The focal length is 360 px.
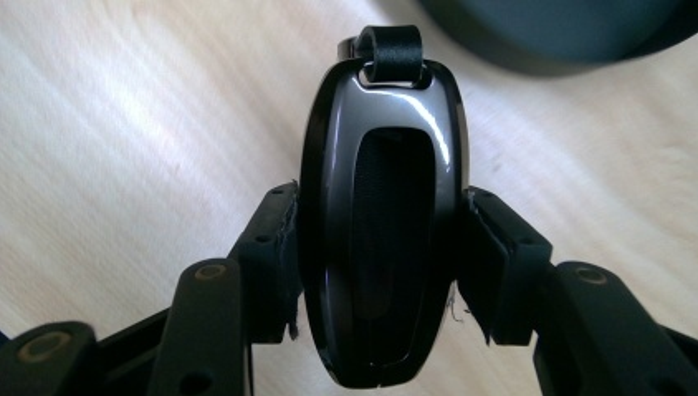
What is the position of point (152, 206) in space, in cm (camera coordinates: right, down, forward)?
(-8.7, 0.4, 15.8)

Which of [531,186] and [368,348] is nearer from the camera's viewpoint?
[368,348]

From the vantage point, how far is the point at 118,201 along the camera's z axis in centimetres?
15.7

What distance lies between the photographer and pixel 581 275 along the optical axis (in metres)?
0.069

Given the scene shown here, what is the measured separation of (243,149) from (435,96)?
0.331ft

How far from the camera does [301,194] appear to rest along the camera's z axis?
8.8cm

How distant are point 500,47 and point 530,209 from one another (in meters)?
0.077

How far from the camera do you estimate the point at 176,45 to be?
0.149m

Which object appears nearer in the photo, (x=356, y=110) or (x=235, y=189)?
(x=356, y=110)

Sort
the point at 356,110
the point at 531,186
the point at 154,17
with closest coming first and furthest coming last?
the point at 356,110 → the point at 154,17 → the point at 531,186

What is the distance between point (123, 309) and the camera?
0.163 metres

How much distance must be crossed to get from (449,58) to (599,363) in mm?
139

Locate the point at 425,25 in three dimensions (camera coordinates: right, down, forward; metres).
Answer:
(0.034, -0.075, 0.157)

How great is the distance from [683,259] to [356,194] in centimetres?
20.7

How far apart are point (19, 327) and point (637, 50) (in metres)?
0.307

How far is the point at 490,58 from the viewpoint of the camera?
0.159 m

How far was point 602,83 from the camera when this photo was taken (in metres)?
0.170

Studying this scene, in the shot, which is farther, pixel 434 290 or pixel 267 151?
pixel 267 151

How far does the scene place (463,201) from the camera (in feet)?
0.298

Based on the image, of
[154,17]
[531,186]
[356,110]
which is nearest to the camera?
[356,110]

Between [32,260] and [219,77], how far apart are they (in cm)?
11.6

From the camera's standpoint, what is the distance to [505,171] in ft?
0.561

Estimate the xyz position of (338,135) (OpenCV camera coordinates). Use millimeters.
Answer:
(-2, -14, 80)
